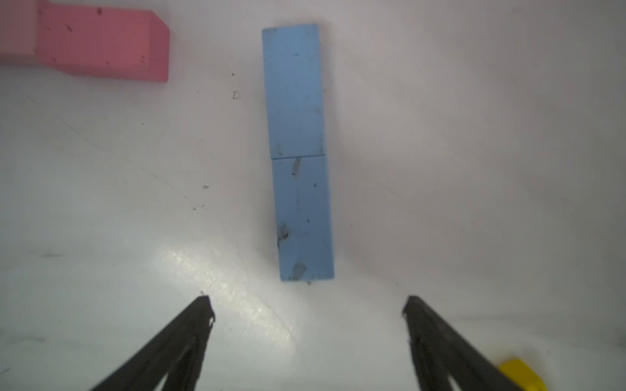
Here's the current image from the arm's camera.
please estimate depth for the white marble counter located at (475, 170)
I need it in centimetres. 12.0 cm
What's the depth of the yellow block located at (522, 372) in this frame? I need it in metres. 0.123 m
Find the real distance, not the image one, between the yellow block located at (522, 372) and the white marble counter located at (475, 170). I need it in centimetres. 10.9 cm
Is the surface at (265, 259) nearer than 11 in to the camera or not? yes
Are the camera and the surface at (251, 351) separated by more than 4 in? yes
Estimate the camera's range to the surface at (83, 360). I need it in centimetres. 13.1 cm
